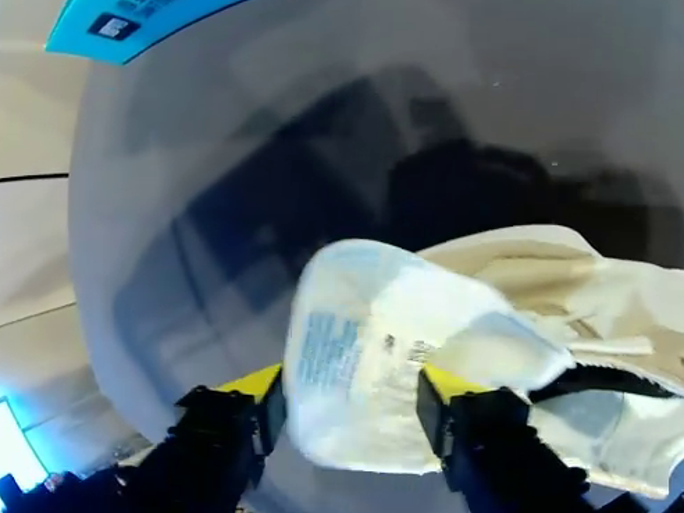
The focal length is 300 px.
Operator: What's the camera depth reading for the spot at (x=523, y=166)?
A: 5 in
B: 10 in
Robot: A
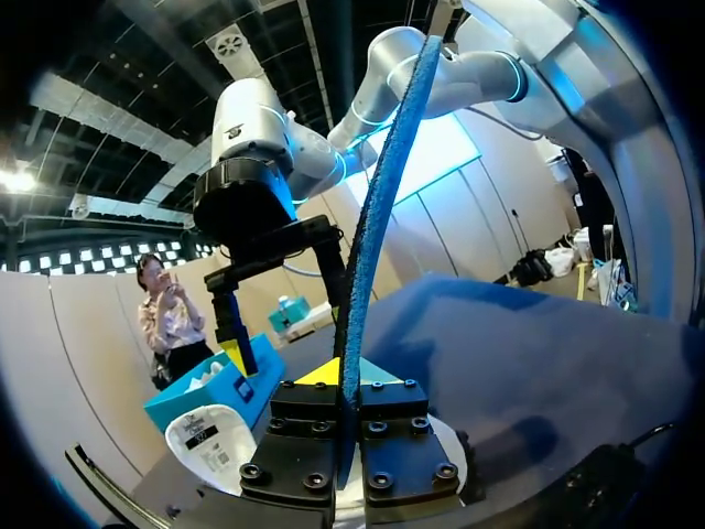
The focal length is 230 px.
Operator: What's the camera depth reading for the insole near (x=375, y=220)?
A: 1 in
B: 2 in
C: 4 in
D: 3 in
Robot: D
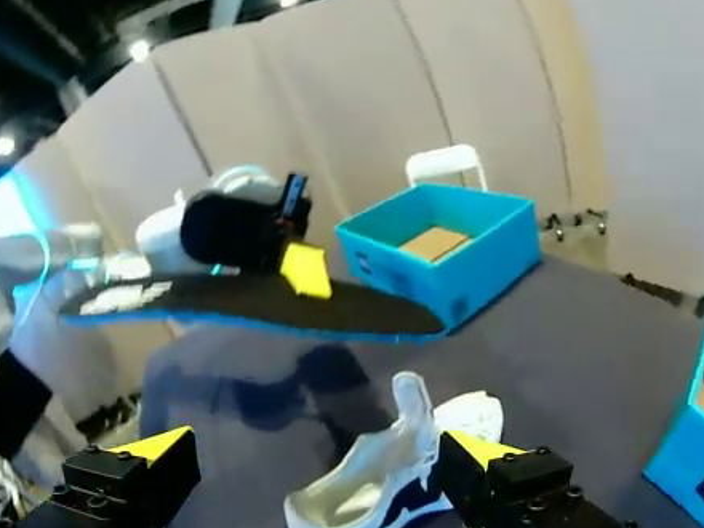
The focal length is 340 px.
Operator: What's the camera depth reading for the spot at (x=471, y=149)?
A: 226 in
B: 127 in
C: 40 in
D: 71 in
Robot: D
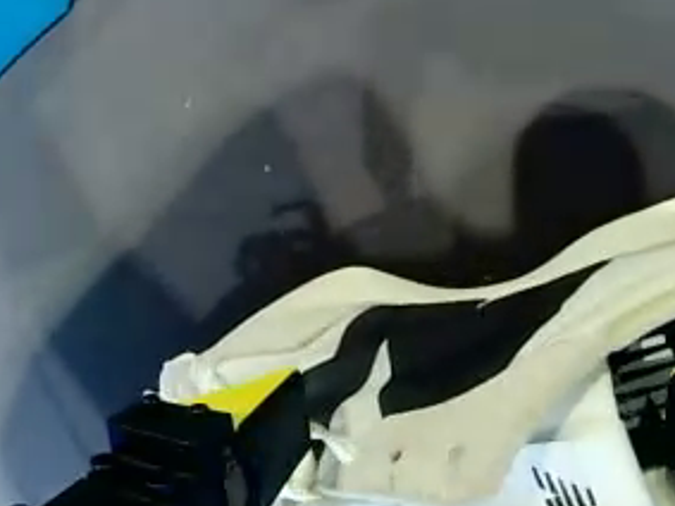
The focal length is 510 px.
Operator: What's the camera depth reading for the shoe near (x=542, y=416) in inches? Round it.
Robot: 3 in
